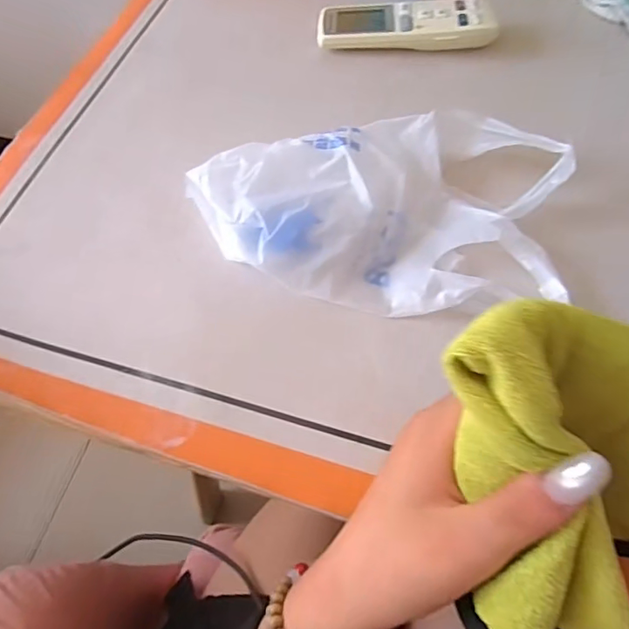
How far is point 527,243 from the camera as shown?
31.4 cm

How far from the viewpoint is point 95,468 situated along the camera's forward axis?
0.98 m

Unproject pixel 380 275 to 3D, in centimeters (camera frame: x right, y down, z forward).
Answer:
(4.2, -2.6, 32.9)

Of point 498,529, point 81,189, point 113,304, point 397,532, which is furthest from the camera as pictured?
point 81,189

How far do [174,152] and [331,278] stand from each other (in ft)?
0.57

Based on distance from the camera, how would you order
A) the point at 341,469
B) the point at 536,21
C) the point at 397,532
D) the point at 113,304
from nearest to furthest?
the point at 397,532, the point at 341,469, the point at 113,304, the point at 536,21

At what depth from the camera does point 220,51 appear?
0.43m

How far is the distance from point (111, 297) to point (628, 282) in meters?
0.32

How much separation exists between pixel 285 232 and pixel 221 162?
7.2 cm

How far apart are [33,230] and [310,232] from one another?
7.52 inches

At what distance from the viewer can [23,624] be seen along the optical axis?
1.201 ft

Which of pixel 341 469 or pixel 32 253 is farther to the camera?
pixel 32 253

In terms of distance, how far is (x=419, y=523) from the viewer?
0.651 ft

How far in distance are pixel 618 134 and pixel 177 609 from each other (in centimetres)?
54.0

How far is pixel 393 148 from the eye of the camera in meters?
0.34

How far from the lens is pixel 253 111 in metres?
0.41

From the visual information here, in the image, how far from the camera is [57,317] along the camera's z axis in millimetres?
306

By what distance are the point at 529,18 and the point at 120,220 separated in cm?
39.3

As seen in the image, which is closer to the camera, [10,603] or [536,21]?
[10,603]

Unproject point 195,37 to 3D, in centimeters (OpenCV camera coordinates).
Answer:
(-10.8, -25.1, 43.1)

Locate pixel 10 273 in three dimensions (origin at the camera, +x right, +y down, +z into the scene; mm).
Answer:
(-198, -27, 316)

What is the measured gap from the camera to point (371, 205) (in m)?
0.33

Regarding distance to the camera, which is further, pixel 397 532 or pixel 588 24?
pixel 588 24
